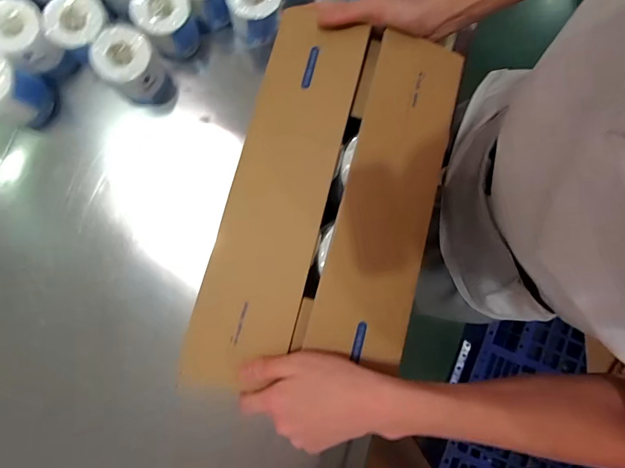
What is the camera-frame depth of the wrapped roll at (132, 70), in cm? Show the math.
Edges: (97, 37), (173, 97)
Actual size parallel to the image plane ~ 18.2 cm
Size in the image = sqrt((173 - 97)**2 + (97 - 37)**2) = 97 px
Focal length ~ 370 px
Distance from the camera = focal length * actual size / size in the image = 370 * 18.2 / 97 = 69.4 cm
